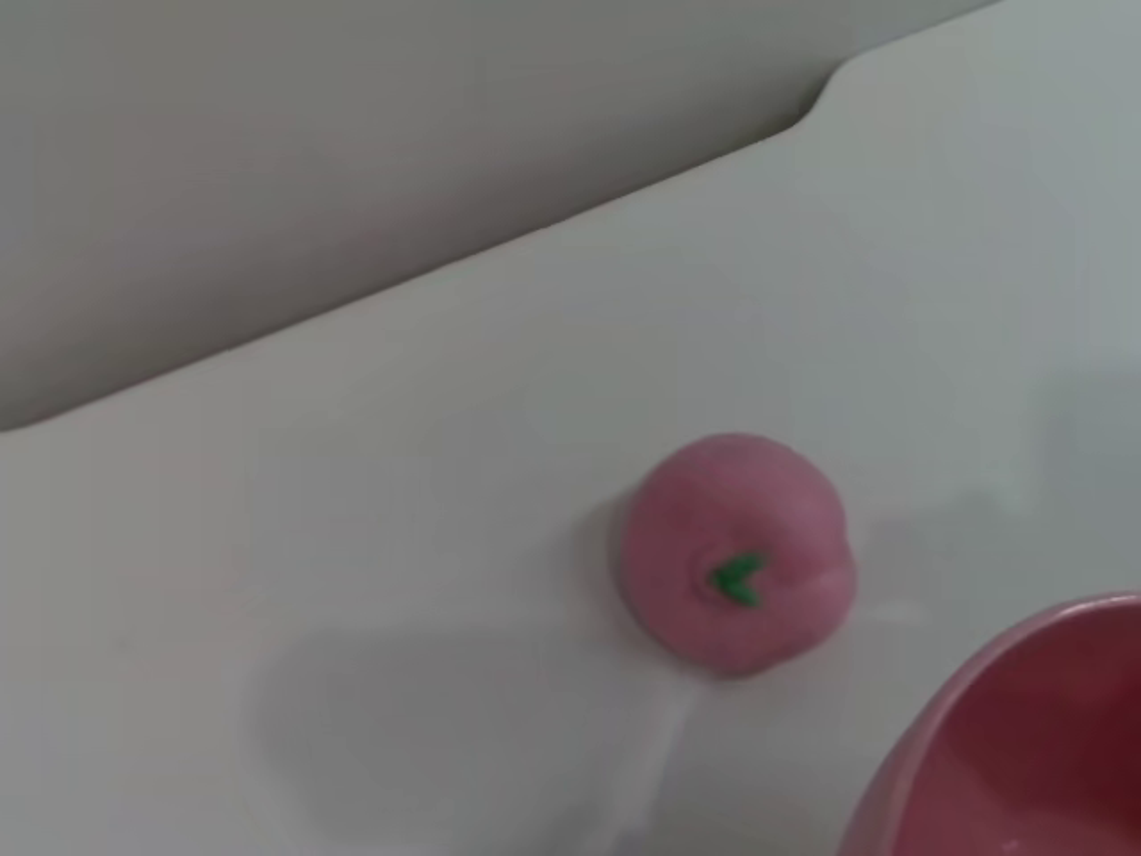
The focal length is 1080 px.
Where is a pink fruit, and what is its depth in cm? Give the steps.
Location: (738, 569)
Opposite edges: (685, 446), (783, 658)
Apparent size = √((783 − 685)² + (658 − 446)²) = 234 px
Real size ≈ 6.5 cm
Depth = focal length × real size ÷ apparent size = 1080 × 6.5 ÷ 234 = 30.0 cm
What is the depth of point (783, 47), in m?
0.44
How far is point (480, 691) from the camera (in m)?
0.30
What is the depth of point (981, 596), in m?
0.32
